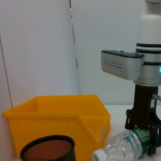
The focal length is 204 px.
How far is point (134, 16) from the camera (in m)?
0.75
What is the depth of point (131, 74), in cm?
39.1
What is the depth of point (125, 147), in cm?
41.5
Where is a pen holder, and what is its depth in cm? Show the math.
Position in the image: (47, 149)
Edges: (22, 147), (74, 147)
Size in the image = 74 - 22 = 52 px
Real size ≈ 8.4 cm
Distance from the camera = focal length · real size / size in the image = 204 · 8.4 / 52 = 33.0 cm
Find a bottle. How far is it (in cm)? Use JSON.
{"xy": [124, 147], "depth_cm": 41.4}
